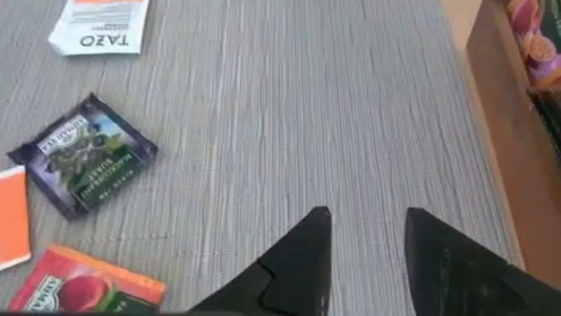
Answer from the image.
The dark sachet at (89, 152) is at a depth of 26.4 centimeters.
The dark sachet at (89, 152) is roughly 6.1 centimeters across.
